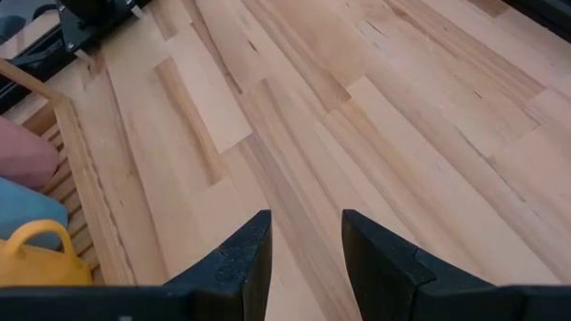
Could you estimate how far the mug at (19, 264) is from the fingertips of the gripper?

About 10.0 in.

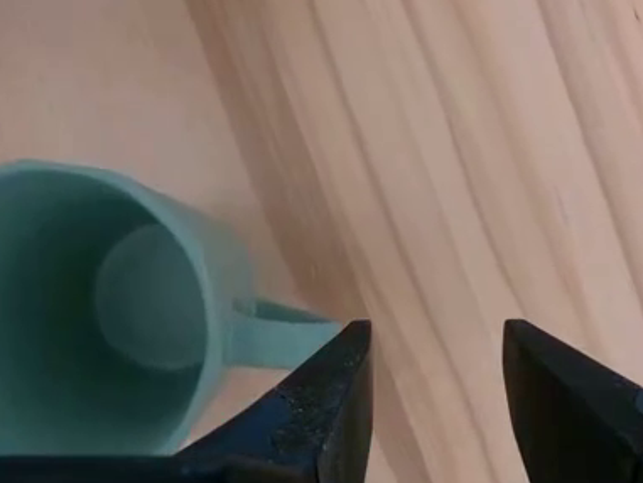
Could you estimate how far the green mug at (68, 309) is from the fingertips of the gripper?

About 6.5 in.

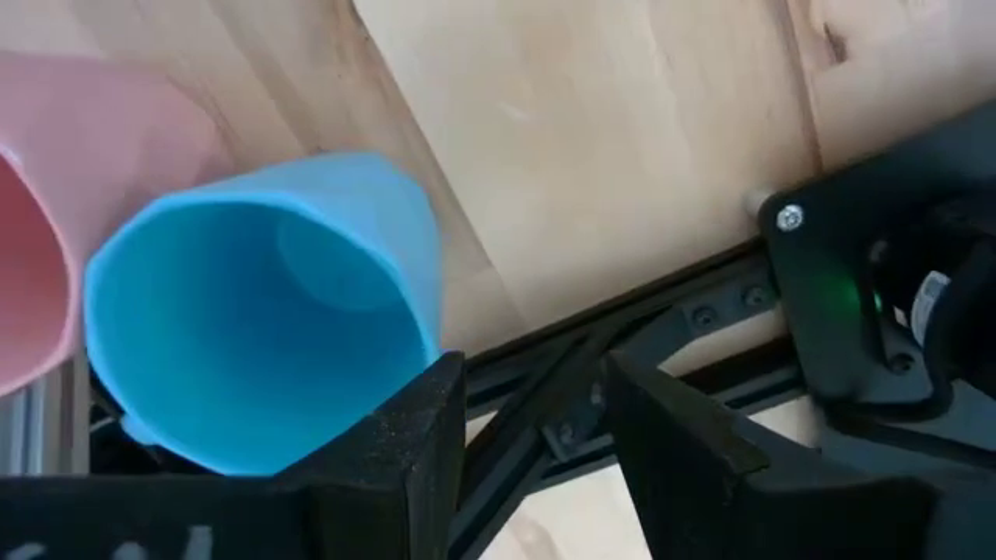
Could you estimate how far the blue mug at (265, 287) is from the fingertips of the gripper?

About 5.6 in.

